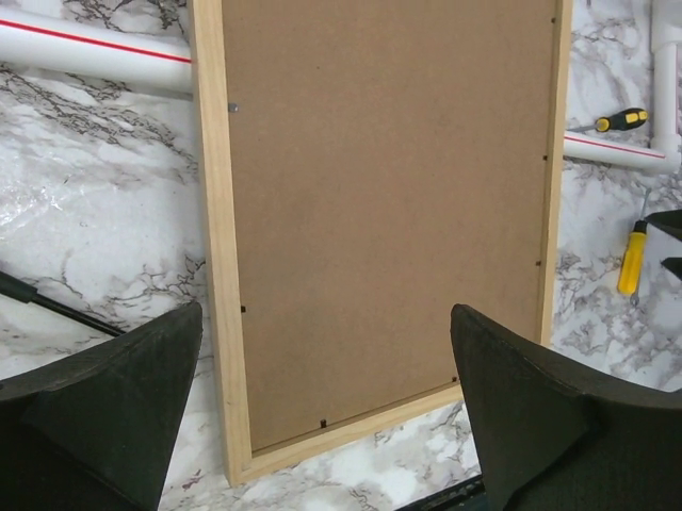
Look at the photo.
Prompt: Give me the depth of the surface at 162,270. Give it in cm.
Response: Approximately 25.5 centimetres

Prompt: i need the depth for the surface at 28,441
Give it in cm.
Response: Approximately 6.7 centimetres

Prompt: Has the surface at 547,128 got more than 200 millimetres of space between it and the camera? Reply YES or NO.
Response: YES

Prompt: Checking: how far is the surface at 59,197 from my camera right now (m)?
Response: Approximately 0.227 metres

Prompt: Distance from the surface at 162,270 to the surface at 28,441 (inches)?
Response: Approximately 7.8 inches

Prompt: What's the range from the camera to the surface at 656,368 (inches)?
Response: Approximately 23.6 inches

